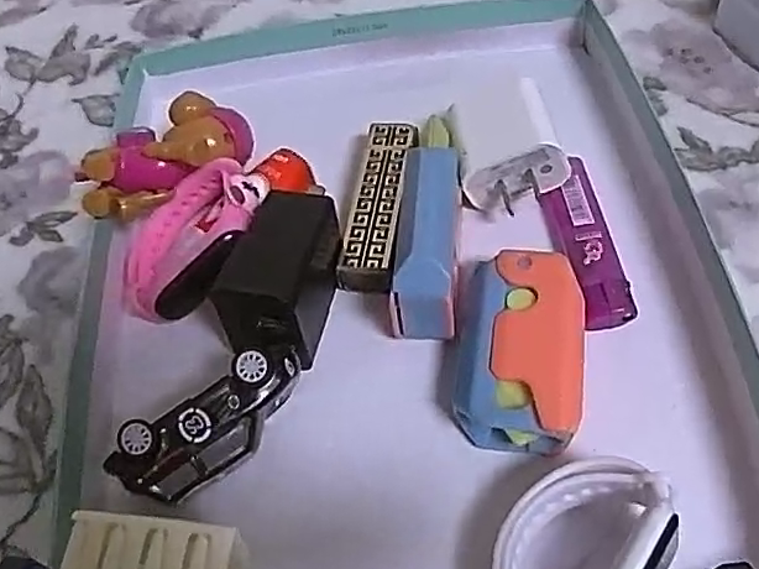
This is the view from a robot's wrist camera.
Question: If this photo were rotated 90 degrees counterclockwise, would the orange-and-blue toy at (x=517, y=370) be below or above the toy car at (x=167, y=454)?
Answer: Above.

Question: If the orange-and-blue toy at (x=517, y=370) were turned to face the toy car at (x=167, y=454), would it be facing to the left or right in the photo?
Answer: Left.

